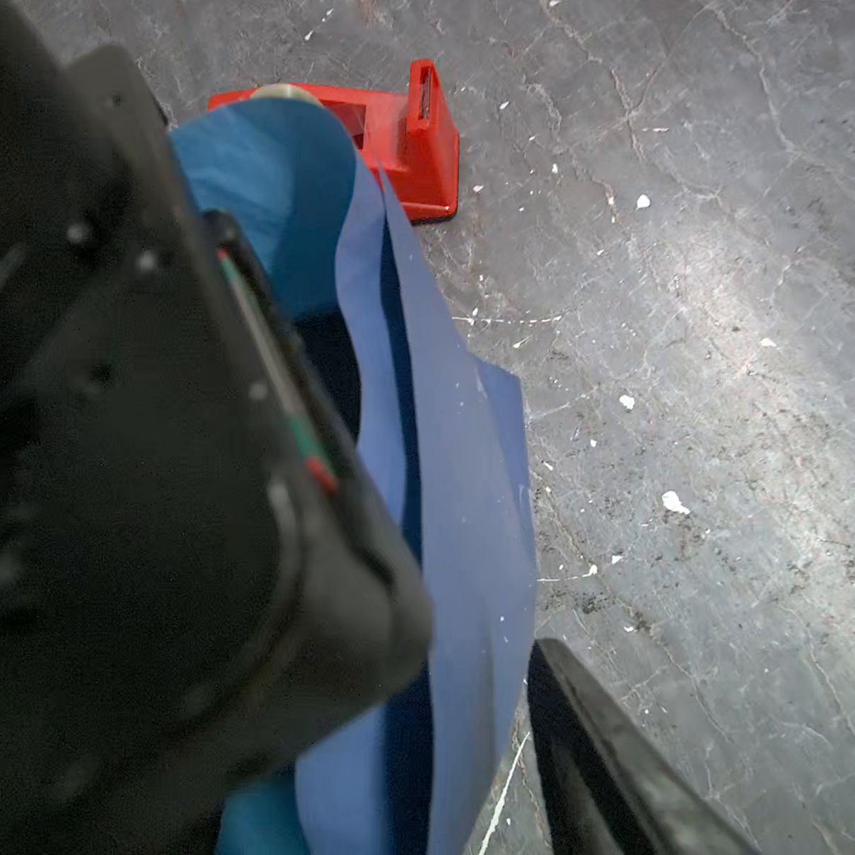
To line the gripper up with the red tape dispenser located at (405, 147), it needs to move 12 mm right.
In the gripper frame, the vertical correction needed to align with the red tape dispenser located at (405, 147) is 90 mm up.
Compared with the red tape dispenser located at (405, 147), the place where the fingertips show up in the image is lower.
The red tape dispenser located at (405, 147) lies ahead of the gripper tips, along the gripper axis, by 240 mm.
